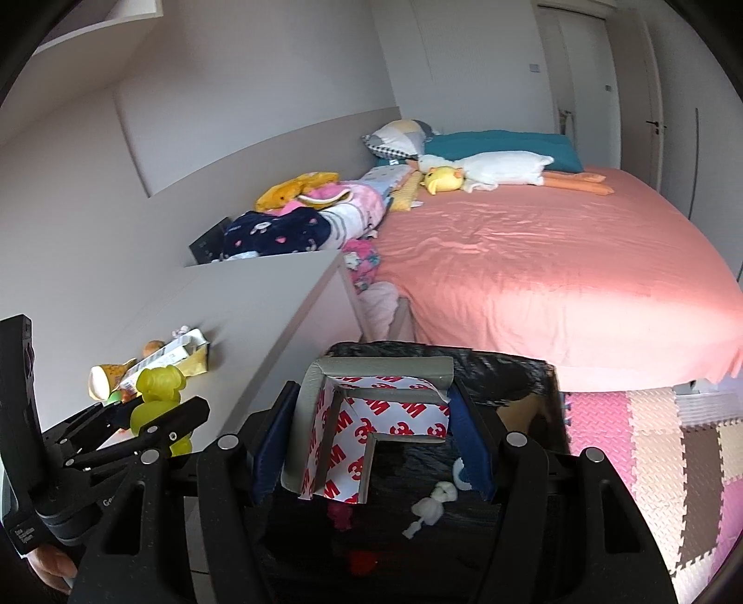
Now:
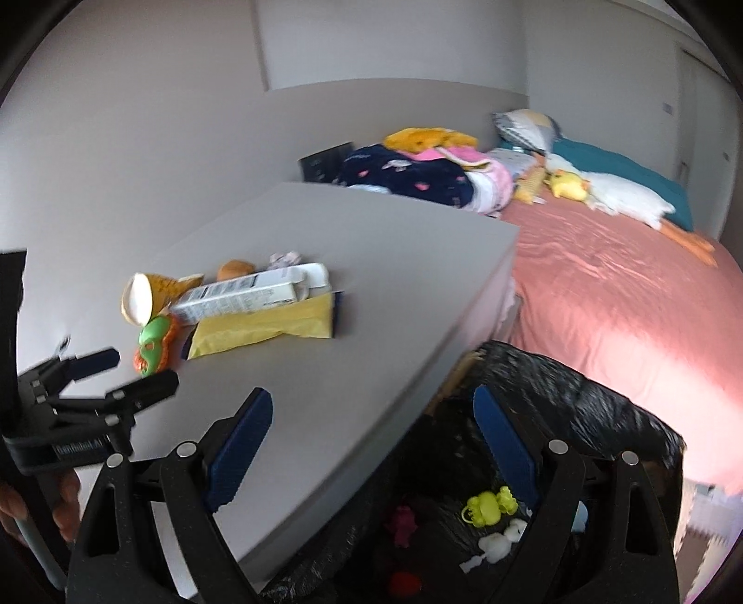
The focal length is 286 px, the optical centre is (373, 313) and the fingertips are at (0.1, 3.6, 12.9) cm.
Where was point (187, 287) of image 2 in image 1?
[127, 368]
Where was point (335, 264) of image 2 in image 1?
[211, 325]
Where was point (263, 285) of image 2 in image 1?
[168, 351]
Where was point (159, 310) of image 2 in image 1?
[113, 387]
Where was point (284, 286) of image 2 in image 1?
[179, 349]
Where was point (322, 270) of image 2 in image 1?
[199, 332]
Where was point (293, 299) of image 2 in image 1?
[187, 356]
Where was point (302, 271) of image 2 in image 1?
[189, 336]
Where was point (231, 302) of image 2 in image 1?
[152, 368]
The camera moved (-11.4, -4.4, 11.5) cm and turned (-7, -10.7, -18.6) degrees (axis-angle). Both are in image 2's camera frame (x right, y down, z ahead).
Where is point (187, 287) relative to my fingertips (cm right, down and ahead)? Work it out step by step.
Same point in image 1: (127, 368)
Lens distortion: too large to triangulate
Depth by eye ≈ 25.5 cm
Right of the camera ≈ -19.8 cm
Down from the camera ≈ -2.8 cm
From the fingertips = (right, down, depth) − fingertips = (-19.8, -2.8, 25.5) − (0.1, 3.6, 12.9) = (-19.9, -6.4, 12.6) cm
Between the fingers? no
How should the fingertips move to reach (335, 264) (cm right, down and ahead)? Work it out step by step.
Same point in image 1: (211, 325)
Lens distortion: too large to triangulate
Depth by eye ≈ 29.5 cm
Right of the camera ≈ -4.0 cm
Down from the camera ≈ -5.2 cm
From the fingertips = (right, down, depth) − fingertips = (-4.0, -5.2, 29.5) − (0.1, 3.6, 12.9) = (-4.1, -8.8, 16.6) cm
Between the fingers? no
